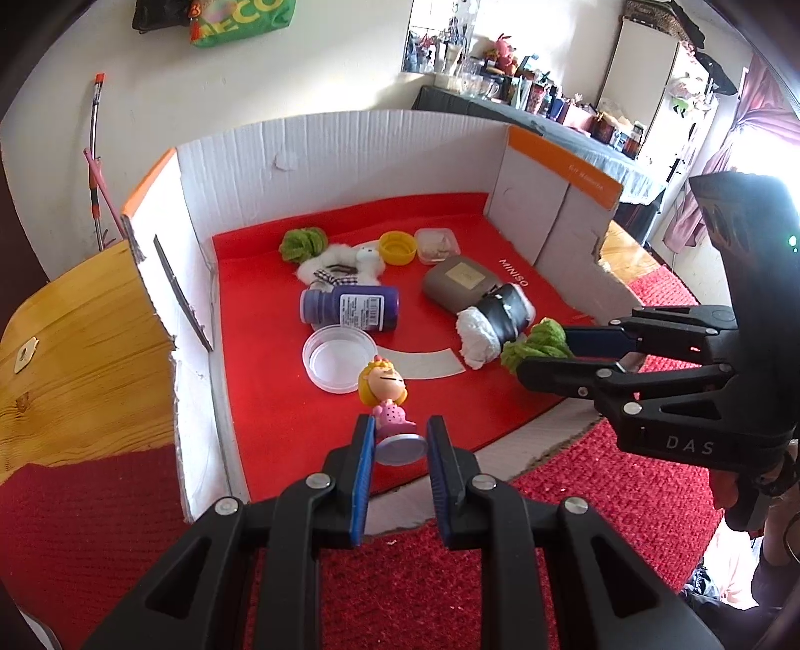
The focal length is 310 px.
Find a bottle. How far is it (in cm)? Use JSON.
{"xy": [362, 308], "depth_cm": 17.1}
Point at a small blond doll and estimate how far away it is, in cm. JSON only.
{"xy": [381, 387], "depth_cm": 12.6}
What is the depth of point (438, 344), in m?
0.190
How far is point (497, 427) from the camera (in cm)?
15.6
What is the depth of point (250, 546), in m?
0.060
